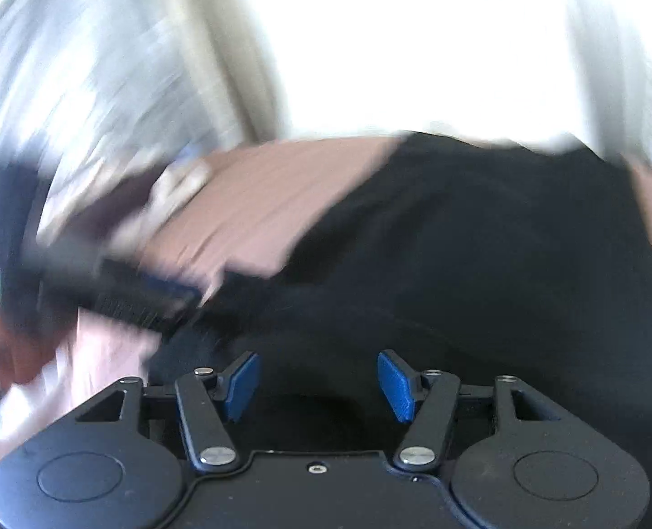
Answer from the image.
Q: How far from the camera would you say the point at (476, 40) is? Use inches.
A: 24.6 in.
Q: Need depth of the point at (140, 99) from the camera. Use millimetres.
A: 976 mm.
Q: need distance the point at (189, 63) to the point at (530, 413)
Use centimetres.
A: 148.7 cm.
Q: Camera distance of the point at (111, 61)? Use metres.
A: 0.860 m.
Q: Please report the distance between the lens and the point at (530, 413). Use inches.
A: 2.8 in.
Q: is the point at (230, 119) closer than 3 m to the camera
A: Yes.
